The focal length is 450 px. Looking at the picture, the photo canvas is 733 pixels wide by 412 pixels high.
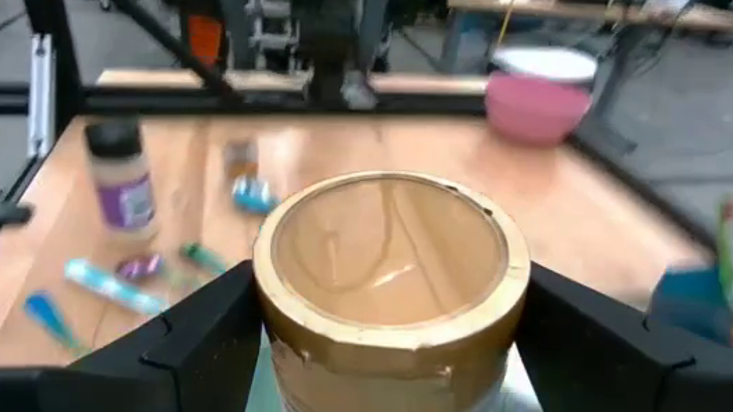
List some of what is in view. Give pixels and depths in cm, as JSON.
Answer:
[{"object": "gold lid", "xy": [379, 366], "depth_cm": 7.7}]

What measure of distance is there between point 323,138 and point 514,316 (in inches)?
22.48

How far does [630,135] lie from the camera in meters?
2.946

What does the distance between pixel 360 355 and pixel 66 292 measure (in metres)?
0.372

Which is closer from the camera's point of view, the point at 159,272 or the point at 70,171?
the point at 159,272

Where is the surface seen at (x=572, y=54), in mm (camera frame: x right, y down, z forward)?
(944, -699, 2125)

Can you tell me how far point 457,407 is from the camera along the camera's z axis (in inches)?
3.41

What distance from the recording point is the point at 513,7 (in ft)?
7.141

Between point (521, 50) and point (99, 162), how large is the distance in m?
2.086

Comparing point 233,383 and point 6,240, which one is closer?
point 233,383

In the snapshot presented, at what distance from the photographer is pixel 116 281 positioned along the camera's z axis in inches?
14.07

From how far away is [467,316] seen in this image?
0.267ft

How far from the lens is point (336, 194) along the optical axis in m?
0.118

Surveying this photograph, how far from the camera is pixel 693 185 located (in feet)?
8.209

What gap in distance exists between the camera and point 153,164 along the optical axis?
0.524 meters

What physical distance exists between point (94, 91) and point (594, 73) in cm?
194.9

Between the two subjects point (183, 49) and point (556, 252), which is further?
point (183, 49)

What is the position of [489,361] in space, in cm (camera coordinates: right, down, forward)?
(2.3, 2.9, 8.5)
